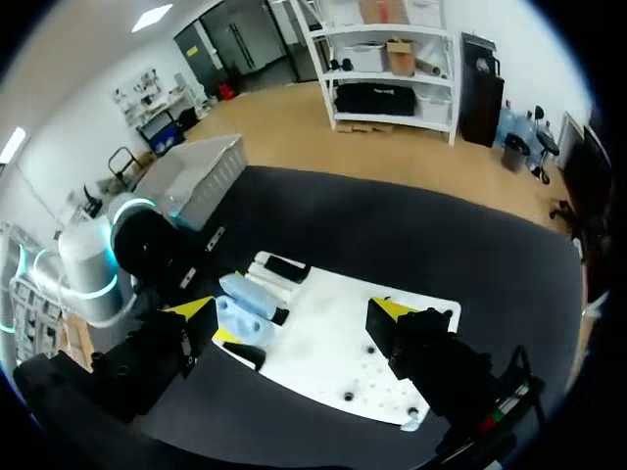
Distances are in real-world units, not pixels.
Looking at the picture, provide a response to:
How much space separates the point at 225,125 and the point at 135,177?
187.3cm

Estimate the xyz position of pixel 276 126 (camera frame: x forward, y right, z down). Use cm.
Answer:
(217.9, -27.1, -117.5)

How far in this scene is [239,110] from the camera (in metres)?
2.990

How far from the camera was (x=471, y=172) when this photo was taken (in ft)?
3.720

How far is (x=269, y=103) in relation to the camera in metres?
2.759

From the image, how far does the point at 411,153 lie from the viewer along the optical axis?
1.404 metres

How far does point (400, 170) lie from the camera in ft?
4.385

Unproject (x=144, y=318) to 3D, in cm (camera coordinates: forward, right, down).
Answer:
(6.4, -6.7, 3.9)

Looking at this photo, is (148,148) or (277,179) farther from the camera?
(148,148)

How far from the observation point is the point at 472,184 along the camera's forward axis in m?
1.080

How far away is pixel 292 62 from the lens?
9.058ft

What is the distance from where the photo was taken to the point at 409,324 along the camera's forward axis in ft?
0.232

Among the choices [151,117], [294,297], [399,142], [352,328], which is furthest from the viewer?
[151,117]

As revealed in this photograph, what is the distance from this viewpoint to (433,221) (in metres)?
0.267

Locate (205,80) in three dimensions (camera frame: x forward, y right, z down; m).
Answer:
(3.441, -2.148, -3.353)

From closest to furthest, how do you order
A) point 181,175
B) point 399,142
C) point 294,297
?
1. point 294,297
2. point 181,175
3. point 399,142

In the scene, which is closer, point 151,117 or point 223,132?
point 223,132

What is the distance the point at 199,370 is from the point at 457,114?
6.634 ft

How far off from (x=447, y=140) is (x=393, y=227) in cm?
178.7

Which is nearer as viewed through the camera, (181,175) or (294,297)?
(294,297)

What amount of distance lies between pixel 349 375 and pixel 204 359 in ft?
0.669

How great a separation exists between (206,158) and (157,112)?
4.009 m

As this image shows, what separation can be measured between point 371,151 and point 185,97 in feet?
13.535
